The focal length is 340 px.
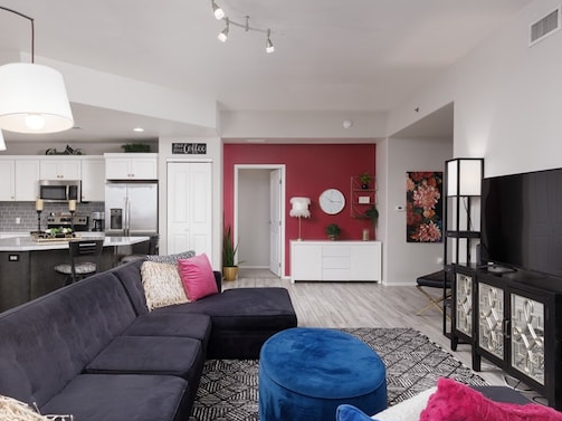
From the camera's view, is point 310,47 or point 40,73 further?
point 310,47

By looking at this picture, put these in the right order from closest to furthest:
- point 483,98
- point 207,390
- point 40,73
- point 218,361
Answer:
point 40,73 < point 207,390 < point 218,361 < point 483,98

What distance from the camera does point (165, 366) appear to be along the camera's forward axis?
1738mm

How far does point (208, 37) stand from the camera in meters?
3.21

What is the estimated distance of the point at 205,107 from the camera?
16.0 feet

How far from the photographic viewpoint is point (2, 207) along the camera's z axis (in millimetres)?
5962

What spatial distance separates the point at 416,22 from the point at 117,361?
345cm

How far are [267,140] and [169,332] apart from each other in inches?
169

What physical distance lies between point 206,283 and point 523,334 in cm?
242

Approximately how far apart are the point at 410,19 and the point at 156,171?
4.20 metres

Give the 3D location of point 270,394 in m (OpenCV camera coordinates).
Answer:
(-0.05, 0.92, 1.69)

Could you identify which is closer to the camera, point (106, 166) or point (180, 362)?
point (180, 362)

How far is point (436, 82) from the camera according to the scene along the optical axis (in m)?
4.34

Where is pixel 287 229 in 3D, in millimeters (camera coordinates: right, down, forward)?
(107, 355, 6390)

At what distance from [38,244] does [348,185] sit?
4.93m

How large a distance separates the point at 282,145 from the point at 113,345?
492 cm

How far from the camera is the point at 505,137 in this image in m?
3.13

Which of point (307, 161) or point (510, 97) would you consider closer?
point (510, 97)

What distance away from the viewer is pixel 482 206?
3.14 metres

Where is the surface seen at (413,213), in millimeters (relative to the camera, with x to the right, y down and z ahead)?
(2214, 60, 5986)

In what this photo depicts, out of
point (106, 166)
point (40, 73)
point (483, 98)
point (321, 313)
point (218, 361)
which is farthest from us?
point (106, 166)

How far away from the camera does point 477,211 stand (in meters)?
3.53

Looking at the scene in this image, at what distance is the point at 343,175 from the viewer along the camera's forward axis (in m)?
6.44
